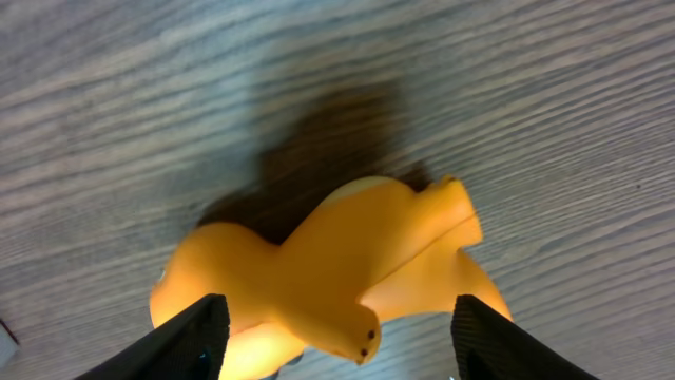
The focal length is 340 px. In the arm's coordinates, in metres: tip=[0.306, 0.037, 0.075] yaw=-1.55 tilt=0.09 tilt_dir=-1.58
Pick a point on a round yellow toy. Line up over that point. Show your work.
Round yellow toy: pixel (371, 265)
Where the gripper would land: (326, 247)
Offset right in the image ≈ 0.015 m
Offset up in the image ≈ -0.002 m
Image right, in the arm's axes = (cos(yaw), sin(yaw)) = (cos(-1.55), sin(-1.55)) = (0.021, -1.000)
Image up, in the arm's axes = (-sin(yaw), cos(yaw)) = (1.000, 0.021)
Move = offset right × image right + offset up × image up = 0.015 × (0.021, -1.000) + (-0.002) × (1.000, 0.021) = (-0.002, -0.015) m
New position = tip + move = (0.306, 0.037) + (-0.002, -0.015) = (0.304, 0.022) m
Distance to move = √((-0.002)² + (-0.015)²) = 0.015 m
Lined up before the move (within 0.02 m)? 0.015 < 0.02, so yes
